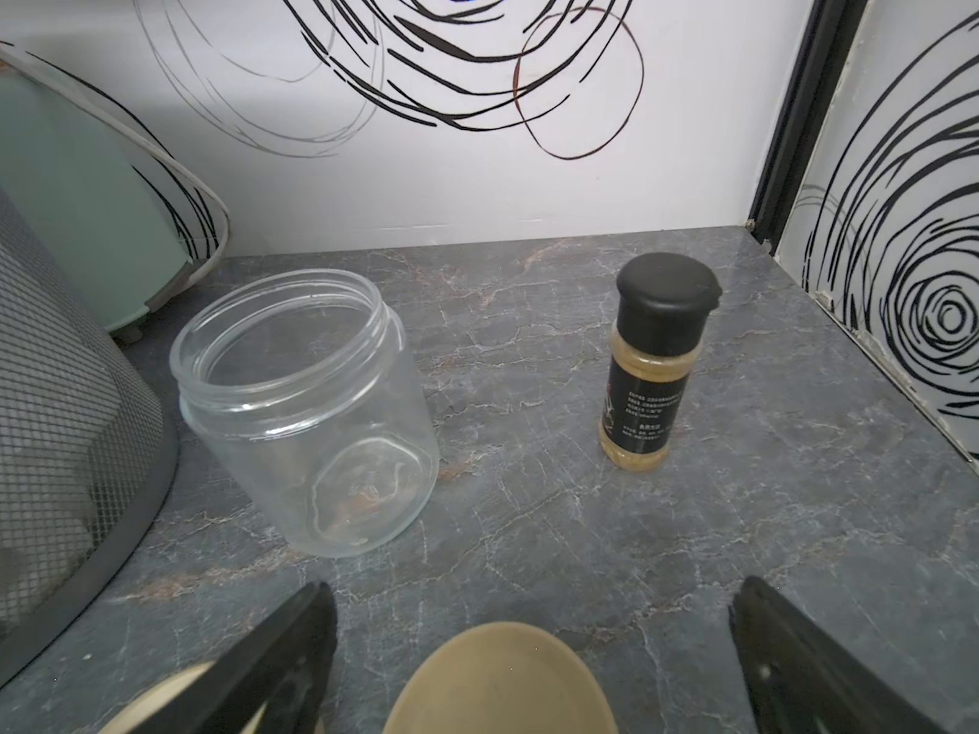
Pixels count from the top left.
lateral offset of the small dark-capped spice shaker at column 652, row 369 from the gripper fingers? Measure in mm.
Roughly 50mm right.
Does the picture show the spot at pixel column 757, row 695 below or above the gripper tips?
The spot at pixel column 757, row 695 appears below the gripper tips in the picture.
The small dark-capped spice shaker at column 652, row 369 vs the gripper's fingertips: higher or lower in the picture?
In the picture, the small dark-capped spice shaker at column 652, row 369 appears higher than the gripper's fingertips.
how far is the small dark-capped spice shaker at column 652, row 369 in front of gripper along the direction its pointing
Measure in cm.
Still 9.7cm.
